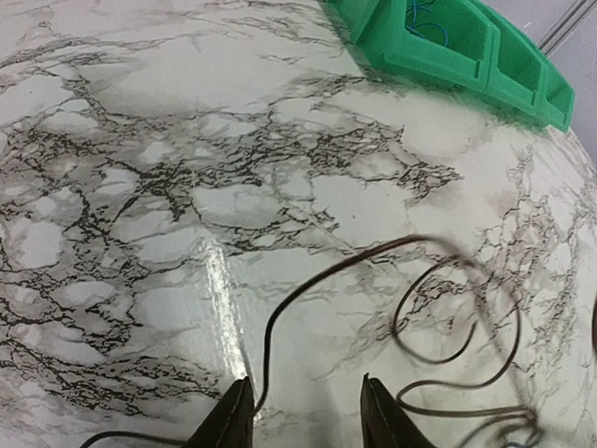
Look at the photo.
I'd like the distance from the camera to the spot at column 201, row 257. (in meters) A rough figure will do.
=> About 0.12 meters.
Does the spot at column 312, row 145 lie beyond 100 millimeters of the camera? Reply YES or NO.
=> YES.
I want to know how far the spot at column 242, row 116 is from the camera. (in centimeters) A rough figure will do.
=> Maybe 16 centimeters.
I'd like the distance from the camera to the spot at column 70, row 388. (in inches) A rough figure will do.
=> I'd say 3 inches.
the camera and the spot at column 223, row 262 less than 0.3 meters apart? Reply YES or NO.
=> YES.
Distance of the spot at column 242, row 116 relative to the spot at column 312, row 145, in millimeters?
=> approx 42 millimeters
